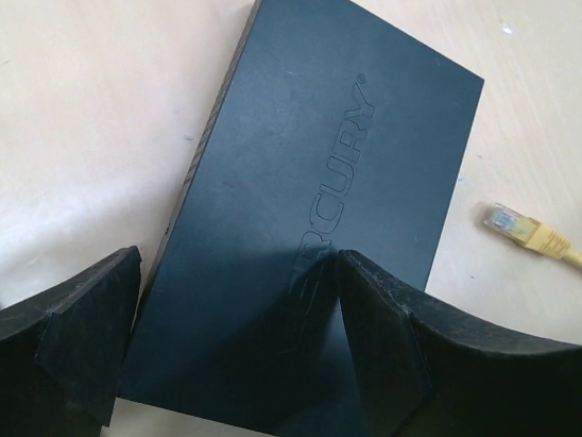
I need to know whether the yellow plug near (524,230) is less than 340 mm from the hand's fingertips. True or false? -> true
